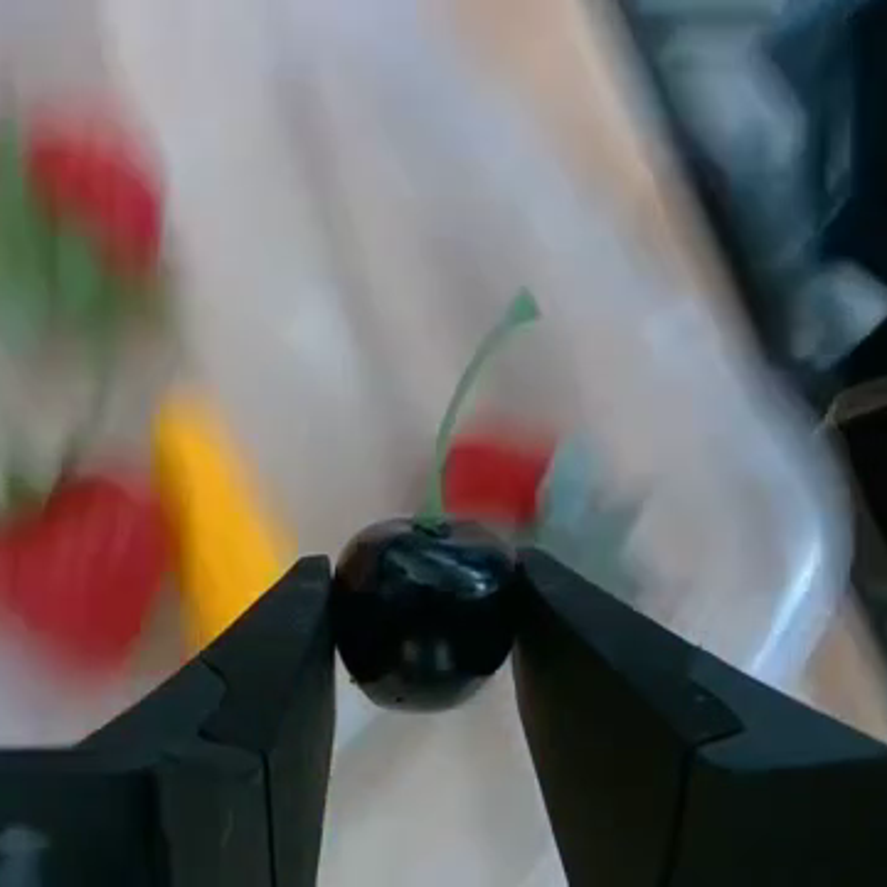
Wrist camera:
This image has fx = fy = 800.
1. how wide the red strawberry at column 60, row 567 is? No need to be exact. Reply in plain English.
Edge to edge, the red strawberry at column 60, row 567 spans 3 centimeters.
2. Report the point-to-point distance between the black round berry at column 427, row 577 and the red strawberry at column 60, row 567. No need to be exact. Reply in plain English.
The distance from the black round berry at column 427, row 577 to the red strawberry at column 60, row 567 is 8 centimeters.
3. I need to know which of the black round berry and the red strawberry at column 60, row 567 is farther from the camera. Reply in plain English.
Between the red strawberry at column 60, row 567 and the black round berry, the one that lies farther from the camera is the red strawberry.
